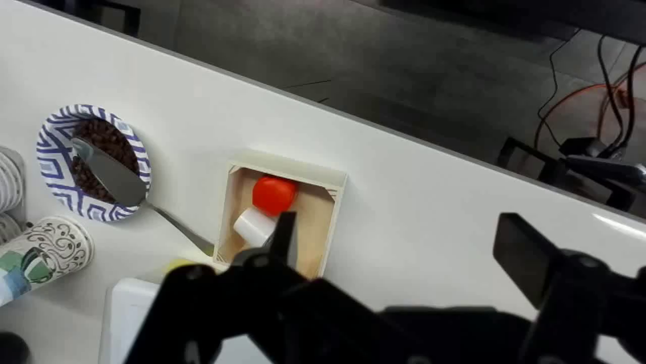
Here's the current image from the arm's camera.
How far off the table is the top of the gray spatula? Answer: ~4.3 centimeters
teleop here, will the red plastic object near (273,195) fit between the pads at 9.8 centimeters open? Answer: yes
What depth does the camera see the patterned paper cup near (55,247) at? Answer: ~50.4 centimeters
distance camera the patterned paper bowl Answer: ~49.1 centimeters
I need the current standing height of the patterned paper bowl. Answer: ~3.9 centimeters
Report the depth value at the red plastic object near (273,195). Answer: ~43.1 centimeters
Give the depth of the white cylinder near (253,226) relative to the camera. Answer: ~45.3 centimeters
